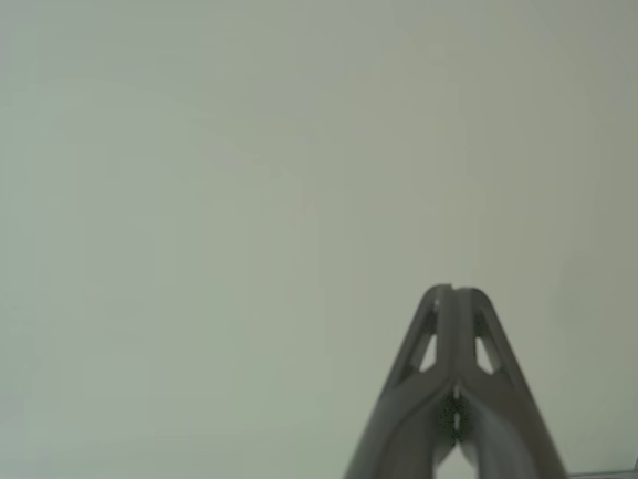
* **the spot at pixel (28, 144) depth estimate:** 26.4 inches
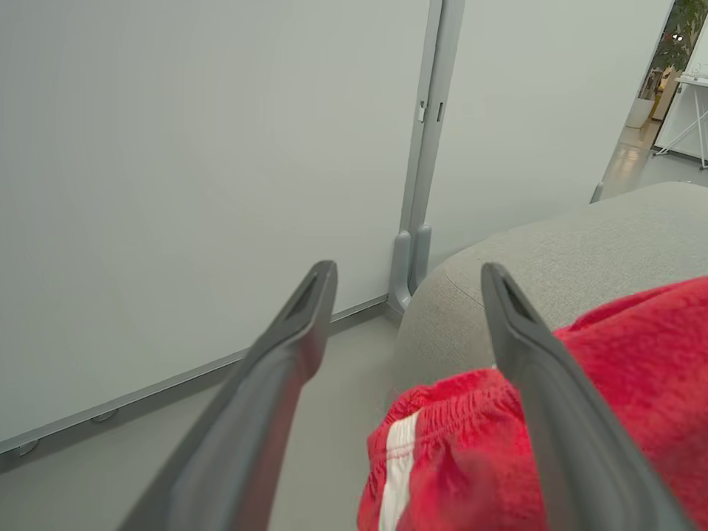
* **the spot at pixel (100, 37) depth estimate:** 14.3 inches
